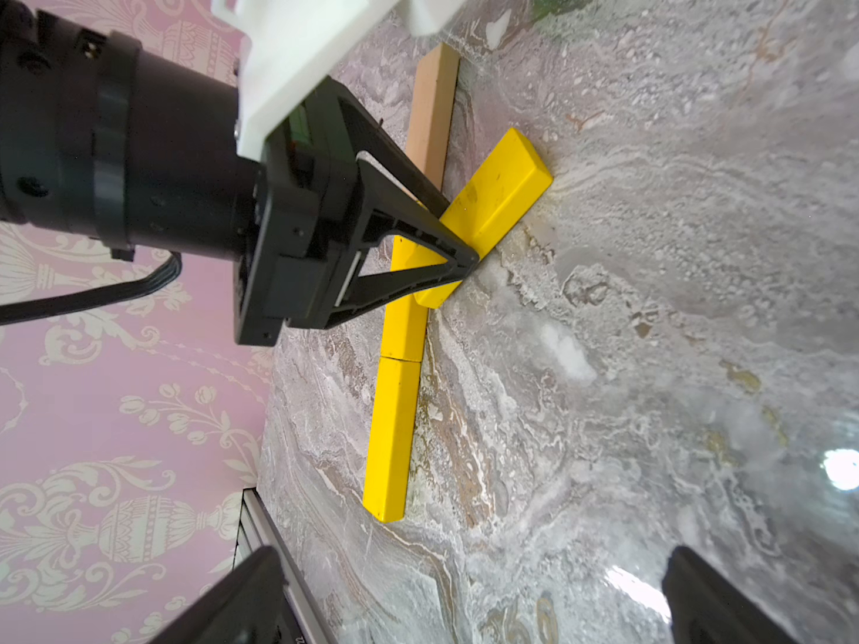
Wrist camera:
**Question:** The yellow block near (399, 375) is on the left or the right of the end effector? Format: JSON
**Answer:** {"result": "left"}

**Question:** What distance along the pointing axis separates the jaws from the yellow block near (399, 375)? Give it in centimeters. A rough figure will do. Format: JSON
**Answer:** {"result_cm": 14}

